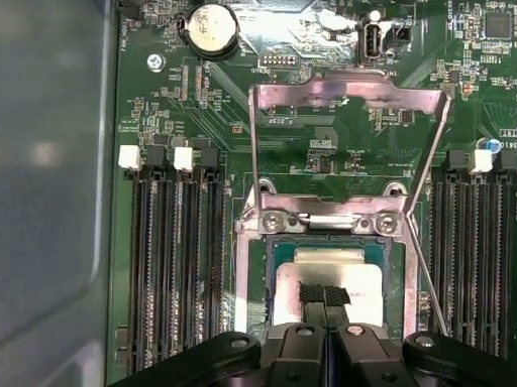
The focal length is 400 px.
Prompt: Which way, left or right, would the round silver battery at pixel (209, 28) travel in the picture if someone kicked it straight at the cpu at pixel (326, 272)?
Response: Right.

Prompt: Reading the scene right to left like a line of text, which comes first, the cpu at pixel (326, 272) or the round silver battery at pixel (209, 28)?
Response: The cpu.

